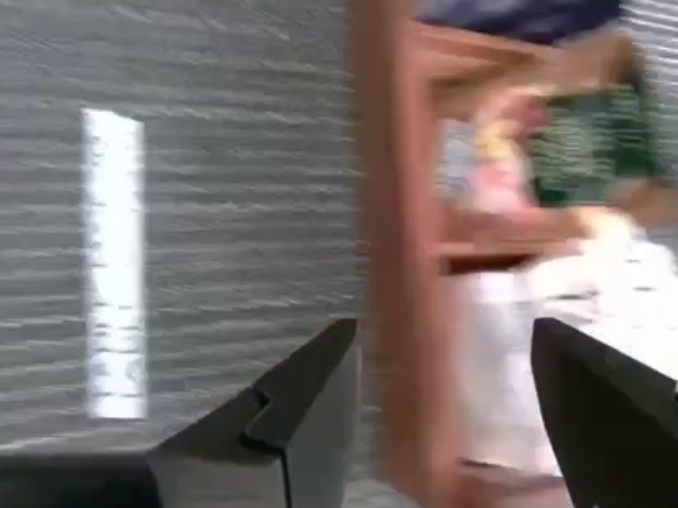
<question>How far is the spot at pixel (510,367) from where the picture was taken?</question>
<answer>Roughly 167 millimetres.</answer>
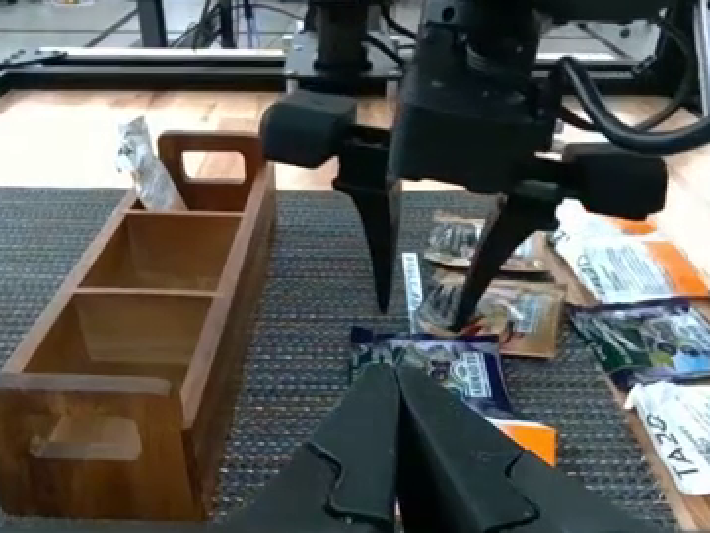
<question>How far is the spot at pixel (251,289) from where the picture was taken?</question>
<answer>Roughly 334 millimetres.</answer>
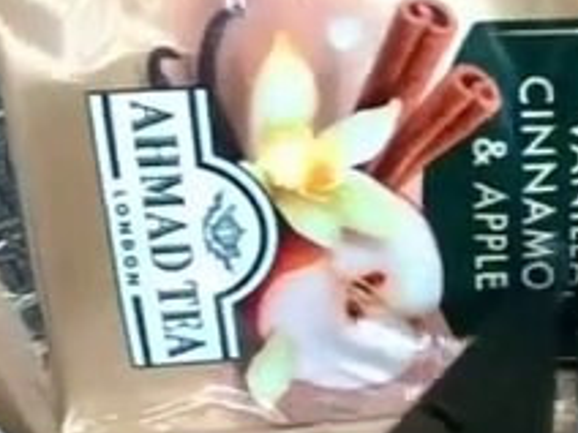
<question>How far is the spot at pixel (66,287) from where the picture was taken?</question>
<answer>Roughly 102 millimetres.</answer>
